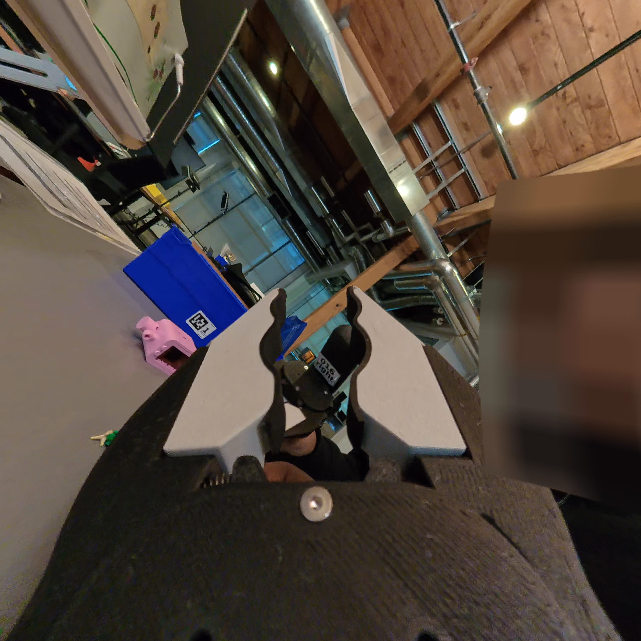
Operator: Tell me how far into the scene the surface at (x=372, y=178) sits, measured from the camera. In meters, please.
Robot: 2.85m
Operator: Quick one: the surface at (x=20, y=2) or the surface at (x=156, y=342), which is farther out from the camera?
Robot: the surface at (x=156, y=342)
Operator: Which has the larger distance to the camera, the surface at (x=531, y=10) or the surface at (x=438, y=32)?
Robot: the surface at (x=438, y=32)
Operator: whats closer to the camera the surface at (x=337, y=371) or the surface at (x=504, y=131)
Robot: the surface at (x=337, y=371)
Operator: The surface at (x=20, y=2) from the surface at (x=337, y=371), distance (meters)?
Robot: 0.33m
Operator: Measure the straight-line distance from the surface at (x=372, y=178) to the surface at (x=531, y=10). In meters, please.
Robot: 1.47m
Operator: Please give distance of the surface at (x=504, y=131) from the surface at (x=438, y=32). In meters, please.
Robot: 1.00m
